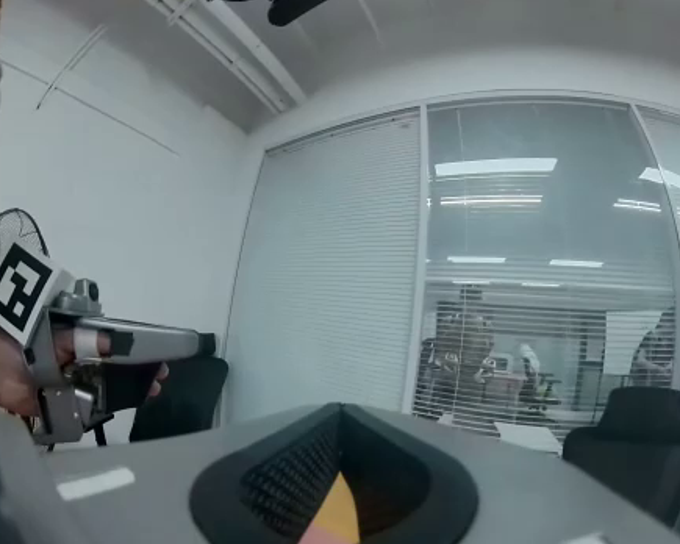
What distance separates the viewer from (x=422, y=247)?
2.969 ft

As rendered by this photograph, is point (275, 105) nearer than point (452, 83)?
No

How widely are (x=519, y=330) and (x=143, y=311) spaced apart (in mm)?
1816

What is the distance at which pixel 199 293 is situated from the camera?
1417mm

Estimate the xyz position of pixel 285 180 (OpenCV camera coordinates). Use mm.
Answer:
(-336, -568, 1404)

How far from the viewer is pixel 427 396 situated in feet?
2.526

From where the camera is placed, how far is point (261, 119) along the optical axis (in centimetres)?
175.0

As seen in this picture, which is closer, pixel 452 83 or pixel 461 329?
pixel 461 329

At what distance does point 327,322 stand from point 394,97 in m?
1.273

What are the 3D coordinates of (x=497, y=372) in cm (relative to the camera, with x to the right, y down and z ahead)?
(55.0, 34.2, 68.4)

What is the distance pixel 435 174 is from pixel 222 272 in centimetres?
135.9

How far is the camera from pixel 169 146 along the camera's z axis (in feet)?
4.133

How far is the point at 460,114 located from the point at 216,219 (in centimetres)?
160.5

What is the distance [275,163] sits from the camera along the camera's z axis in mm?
1500

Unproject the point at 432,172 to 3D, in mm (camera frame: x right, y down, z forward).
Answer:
(405, -444, 974)

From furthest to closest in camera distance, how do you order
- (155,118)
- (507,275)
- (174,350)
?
1. (155,118)
2. (507,275)
3. (174,350)

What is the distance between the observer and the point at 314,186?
4.169 feet

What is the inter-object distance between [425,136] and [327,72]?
112.6 cm

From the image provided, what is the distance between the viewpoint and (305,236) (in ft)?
3.976

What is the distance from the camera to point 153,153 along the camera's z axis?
46.50 inches

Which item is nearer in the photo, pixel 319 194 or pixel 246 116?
pixel 319 194

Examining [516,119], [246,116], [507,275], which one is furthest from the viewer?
[246,116]

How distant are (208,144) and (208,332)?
1.329 m
